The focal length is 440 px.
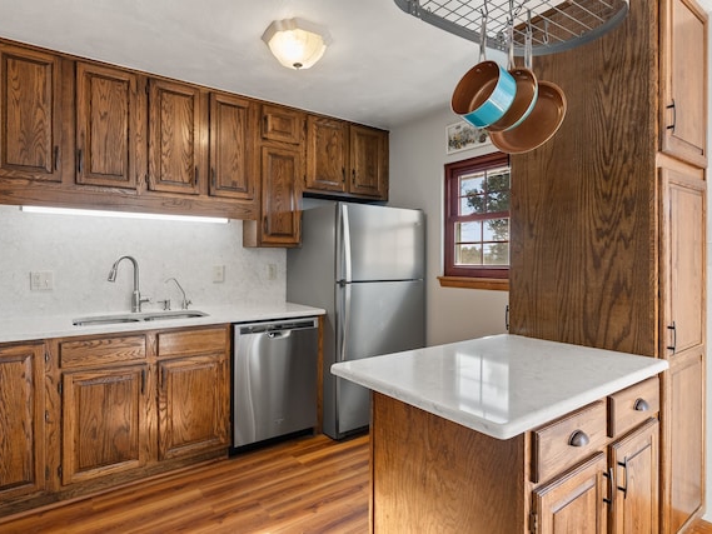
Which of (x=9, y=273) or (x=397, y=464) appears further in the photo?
(x=9, y=273)

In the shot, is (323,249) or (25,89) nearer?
(25,89)

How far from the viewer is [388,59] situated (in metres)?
2.42

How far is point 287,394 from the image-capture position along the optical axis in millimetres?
2884

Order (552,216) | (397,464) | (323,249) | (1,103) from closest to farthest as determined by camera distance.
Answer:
(397,464), (552,216), (1,103), (323,249)

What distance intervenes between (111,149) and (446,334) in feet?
8.18

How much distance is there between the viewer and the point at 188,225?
9.88ft

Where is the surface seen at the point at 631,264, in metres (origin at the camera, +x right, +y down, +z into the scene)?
(0.99, -0.01, 1.61)

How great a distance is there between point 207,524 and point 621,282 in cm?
205

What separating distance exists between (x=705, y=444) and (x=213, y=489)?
7.68 feet

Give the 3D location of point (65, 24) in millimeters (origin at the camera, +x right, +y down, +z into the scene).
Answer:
(-1364, -1140, 2022)

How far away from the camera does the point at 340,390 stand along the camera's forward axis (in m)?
2.98

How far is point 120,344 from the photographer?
228 cm

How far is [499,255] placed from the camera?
3.01m

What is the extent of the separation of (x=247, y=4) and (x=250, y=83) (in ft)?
2.84

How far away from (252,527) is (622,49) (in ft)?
8.13

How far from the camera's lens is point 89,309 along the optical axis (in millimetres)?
2650

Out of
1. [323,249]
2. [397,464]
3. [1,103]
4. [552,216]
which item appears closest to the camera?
[397,464]

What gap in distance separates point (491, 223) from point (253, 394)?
1955 millimetres

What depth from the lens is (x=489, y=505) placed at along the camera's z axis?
43.1 inches

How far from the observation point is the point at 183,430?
2496mm

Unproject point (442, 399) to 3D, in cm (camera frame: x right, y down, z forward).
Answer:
(21, 33, 110)

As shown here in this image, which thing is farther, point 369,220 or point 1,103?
point 369,220
